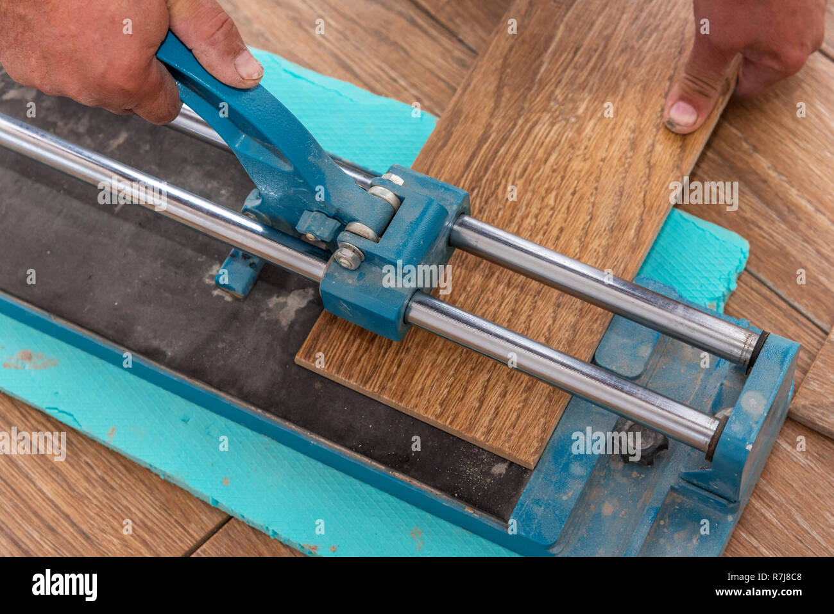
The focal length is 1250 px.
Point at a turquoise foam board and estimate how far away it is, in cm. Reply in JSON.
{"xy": [349, 116], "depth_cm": 79.2}
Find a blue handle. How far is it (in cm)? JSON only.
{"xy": [272, 149], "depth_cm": 63.8}
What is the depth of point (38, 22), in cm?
61.2
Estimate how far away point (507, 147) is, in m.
0.73
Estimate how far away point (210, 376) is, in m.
0.70
